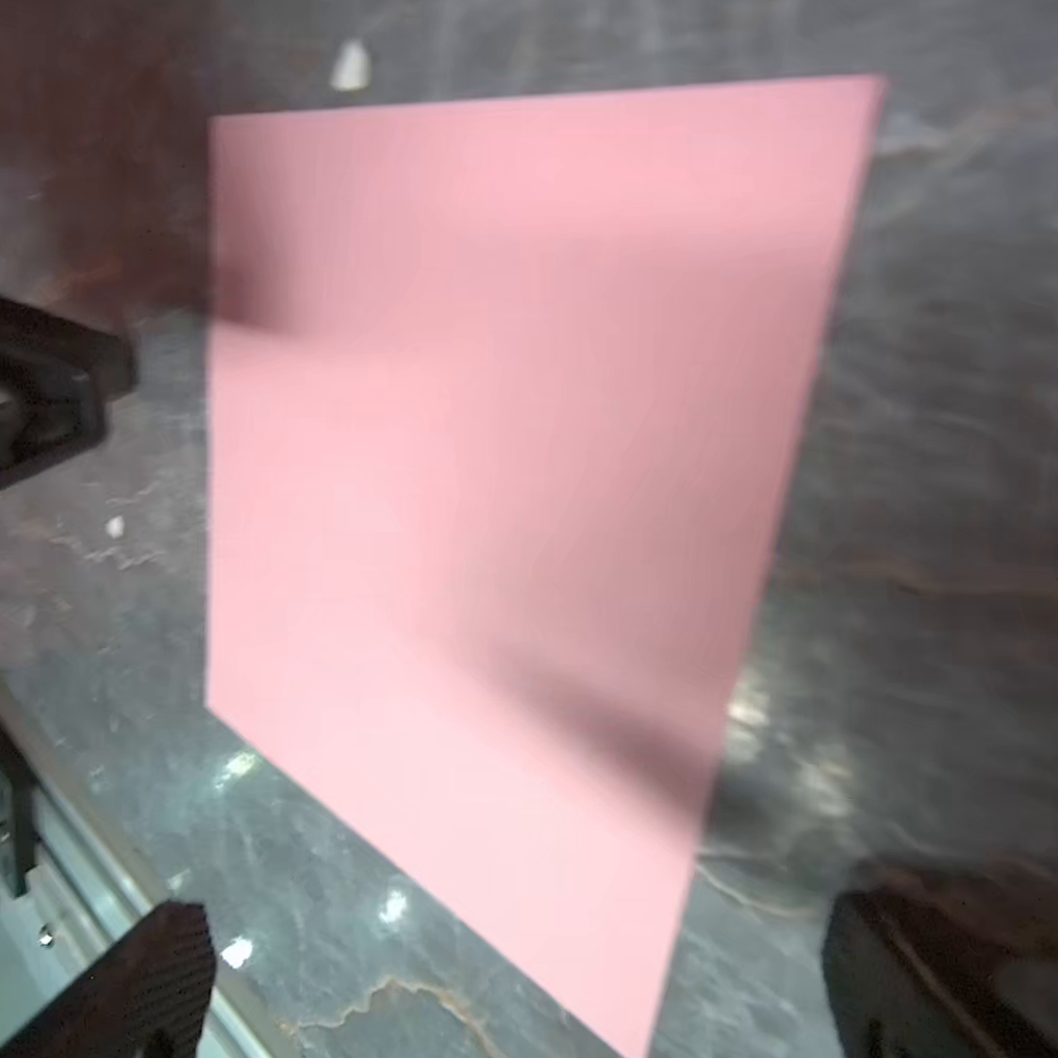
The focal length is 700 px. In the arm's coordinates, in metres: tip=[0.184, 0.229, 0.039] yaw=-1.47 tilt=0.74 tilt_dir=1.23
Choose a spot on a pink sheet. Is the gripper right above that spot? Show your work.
Pink sheet: pixel (524, 290)
Spot straight below the gripper: (628, 838)
Offset right in the picture ≈ -0.021 m
Offset up in the picture ≈ 0.086 m
Picture right, in the arm's axes = (cos(yaw), sin(yaw)) = (cos(-1.47), sin(-1.47)) = (0.101, -0.995)
Picture up, in the arm's axes = (-sin(yaw), cos(yaw)) = (0.995, 0.101)
Move = offset right * picture right + offset up * picture up = -0.021 * (0.101, -0.995) + 0.086 * (0.995, 0.101) = (0.083, 0.030) m
Goal = tip + move = (0.184, 0.229) + (0.083, 0.030) = (0.267, 0.259) m
Distance to move = sqrt(0.083^2 + 0.030^2) = 0.088 m
Lined up (within 0.02 m)? 0.088 >= 0.02, so no
